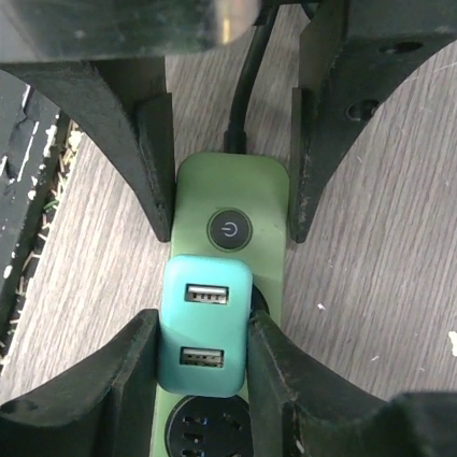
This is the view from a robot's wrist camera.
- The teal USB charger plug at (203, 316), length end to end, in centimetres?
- 3.9 cm.
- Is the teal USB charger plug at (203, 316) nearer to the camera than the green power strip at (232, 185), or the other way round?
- The teal USB charger plug.
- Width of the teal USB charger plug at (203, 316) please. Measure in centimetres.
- 2.4 cm.
